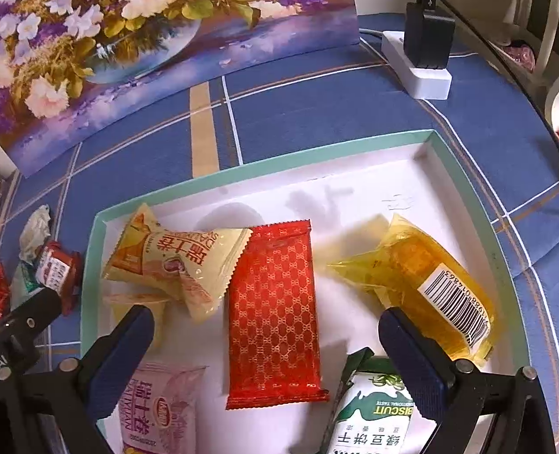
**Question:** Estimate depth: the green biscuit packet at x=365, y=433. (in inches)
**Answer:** ~4.1 in

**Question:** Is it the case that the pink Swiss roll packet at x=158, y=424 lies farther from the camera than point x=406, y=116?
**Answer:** nope

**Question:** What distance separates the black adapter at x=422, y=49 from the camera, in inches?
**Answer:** ~7.8 in

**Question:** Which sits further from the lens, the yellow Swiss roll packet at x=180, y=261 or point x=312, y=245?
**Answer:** point x=312, y=245

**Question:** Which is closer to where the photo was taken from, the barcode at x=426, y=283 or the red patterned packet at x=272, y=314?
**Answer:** the barcode

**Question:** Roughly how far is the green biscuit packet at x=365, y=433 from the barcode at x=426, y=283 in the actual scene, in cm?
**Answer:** ~8.4 cm

